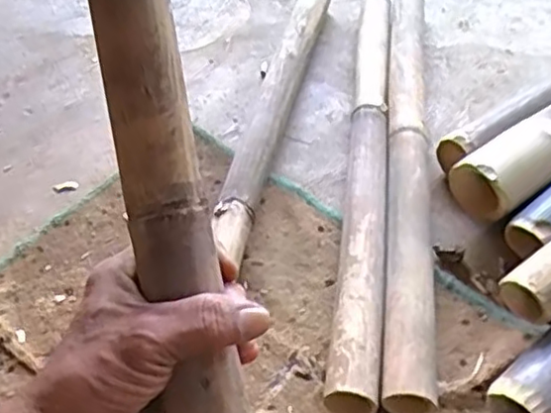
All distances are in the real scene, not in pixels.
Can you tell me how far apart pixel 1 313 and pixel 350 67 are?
574mm

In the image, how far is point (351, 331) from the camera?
2.075 ft

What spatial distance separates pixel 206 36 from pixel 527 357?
0.675 m

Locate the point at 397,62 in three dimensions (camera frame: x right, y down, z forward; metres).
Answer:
(0.161, -0.191, 0.903)

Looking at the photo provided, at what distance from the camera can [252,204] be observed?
0.748 m

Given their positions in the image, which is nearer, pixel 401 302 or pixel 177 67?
pixel 177 67

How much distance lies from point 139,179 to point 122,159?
0.017 meters

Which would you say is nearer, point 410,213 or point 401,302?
point 401,302

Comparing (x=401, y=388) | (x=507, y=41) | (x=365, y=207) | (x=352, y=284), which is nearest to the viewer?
(x=401, y=388)

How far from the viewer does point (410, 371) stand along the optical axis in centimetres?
60.6

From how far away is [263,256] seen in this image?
0.752 m

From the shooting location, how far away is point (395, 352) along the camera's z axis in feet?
2.027

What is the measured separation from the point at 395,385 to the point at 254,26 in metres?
0.642

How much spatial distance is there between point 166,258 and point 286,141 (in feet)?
1.744

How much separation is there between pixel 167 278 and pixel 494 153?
474 millimetres

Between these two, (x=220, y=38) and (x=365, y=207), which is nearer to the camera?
(x=365, y=207)

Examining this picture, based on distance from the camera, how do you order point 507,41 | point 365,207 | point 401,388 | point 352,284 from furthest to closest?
1. point 507,41
2. point 365,207
3. point 352,284
4. point 401,388

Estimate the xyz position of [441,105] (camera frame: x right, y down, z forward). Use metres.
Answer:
(0.214, -0.132, 0.894)

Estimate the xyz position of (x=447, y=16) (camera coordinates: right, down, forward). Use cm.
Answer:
(25.7, -28.8, 103.4)

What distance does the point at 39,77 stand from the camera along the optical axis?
3.235 feet

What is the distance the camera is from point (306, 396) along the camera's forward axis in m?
0.642

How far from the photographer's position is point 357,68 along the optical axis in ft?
3.100

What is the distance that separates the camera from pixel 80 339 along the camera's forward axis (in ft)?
1.109
